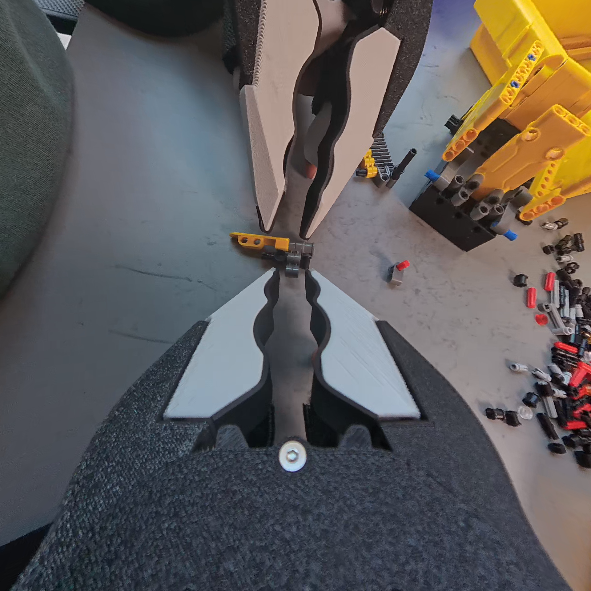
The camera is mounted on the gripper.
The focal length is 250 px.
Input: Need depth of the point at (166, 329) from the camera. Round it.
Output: Its depth is about 14 cm.
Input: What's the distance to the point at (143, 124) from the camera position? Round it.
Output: About 17 cm.
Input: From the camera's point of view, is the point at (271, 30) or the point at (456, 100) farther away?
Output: The point at (456, 100) lies farther out.
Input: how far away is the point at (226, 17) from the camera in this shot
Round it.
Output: Depth: 11 cm.
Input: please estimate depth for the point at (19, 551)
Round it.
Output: It's 10 cm away.
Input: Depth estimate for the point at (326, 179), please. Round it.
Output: I'd say 13 cm.
